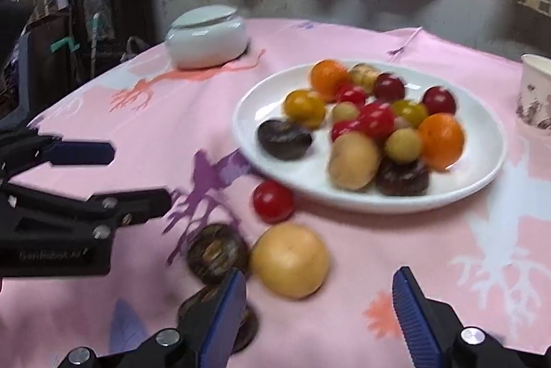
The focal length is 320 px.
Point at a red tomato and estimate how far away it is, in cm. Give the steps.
Pixel: (375, 117)
Edge pixels: (358, 120), (394, 120)
Apparent span = 394 - 358 = 36 px
Real span ≈ 2.6 cm
Distance = focal length * real span / apparent span = 320 * 2.6 / 36 = 23.1 cm
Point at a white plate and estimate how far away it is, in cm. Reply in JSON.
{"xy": [485, 152], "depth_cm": 26.2}
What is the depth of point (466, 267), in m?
0.20
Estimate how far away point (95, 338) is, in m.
0.15
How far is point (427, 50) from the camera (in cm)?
47.6
